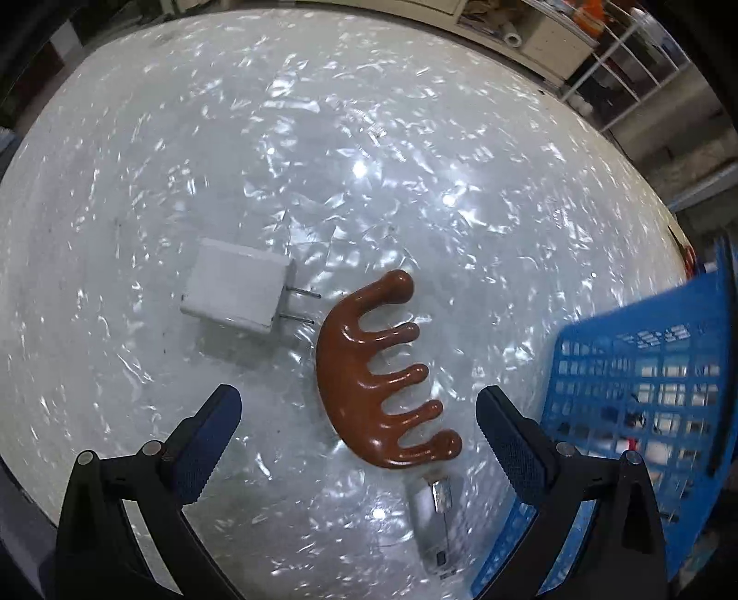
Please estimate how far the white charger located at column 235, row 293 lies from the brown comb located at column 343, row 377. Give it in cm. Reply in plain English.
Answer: The vector from the white charger located at column 235, row 293 to the brown comb located at column 343, row 377 has a length of 6.3 cm.
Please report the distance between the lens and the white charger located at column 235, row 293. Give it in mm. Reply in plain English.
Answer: The depth of the white charger located at column 235, row 293 is 116 mm.
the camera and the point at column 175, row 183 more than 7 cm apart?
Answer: yes
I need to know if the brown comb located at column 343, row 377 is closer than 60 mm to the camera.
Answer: no
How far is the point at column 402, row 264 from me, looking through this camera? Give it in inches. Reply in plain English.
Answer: The point at column 402, row 264 sits 6.1 in from the camera.
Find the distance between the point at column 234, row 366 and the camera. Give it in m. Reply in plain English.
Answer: The point at column 234, row 366 appears at a camera distance of 0.136 m.
